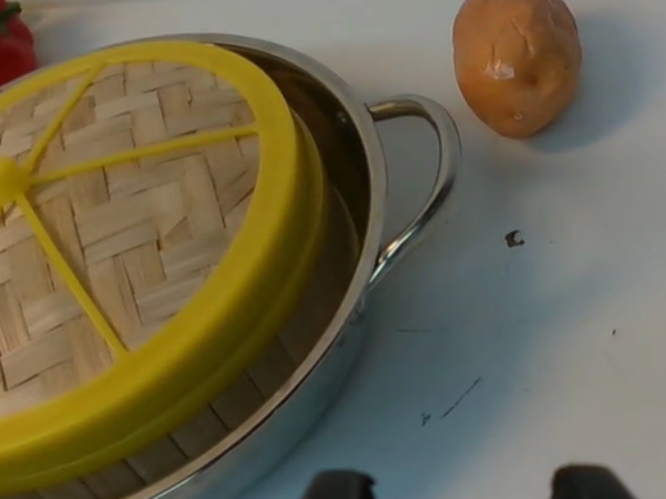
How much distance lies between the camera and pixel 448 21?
65.1 cm

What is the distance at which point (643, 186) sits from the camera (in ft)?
1.727

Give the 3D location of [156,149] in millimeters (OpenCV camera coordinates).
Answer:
(-72, -42, 487)

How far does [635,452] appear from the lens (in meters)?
0.443

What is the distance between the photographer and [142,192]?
0.472m

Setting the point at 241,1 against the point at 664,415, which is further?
the point at 241,1

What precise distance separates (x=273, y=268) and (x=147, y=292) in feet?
0.155

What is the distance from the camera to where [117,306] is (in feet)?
1.443

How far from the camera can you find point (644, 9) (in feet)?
1.973

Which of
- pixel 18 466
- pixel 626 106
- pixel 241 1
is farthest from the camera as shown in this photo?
pixel 241 1

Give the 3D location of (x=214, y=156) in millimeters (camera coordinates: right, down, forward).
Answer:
(-48, -37, 473)

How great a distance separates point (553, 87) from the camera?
1.750 feet

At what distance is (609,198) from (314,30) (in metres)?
0.234

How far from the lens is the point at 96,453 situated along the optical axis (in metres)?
0.427

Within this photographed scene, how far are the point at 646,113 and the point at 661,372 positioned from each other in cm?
15.1

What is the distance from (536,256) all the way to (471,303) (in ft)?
0.122

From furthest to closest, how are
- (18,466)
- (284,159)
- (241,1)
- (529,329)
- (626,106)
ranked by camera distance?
(241,1)
(626,106)
(529,329)
(284,159)
(18,466)

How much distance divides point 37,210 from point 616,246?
0.247m

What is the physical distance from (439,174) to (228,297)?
98 mm

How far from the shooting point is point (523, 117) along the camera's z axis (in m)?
0.539

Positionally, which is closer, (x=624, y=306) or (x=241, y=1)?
(x=624, y=306)

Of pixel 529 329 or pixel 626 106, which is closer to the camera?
pixel 529 329

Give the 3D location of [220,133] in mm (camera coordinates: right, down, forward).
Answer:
(-46, -47, 480)
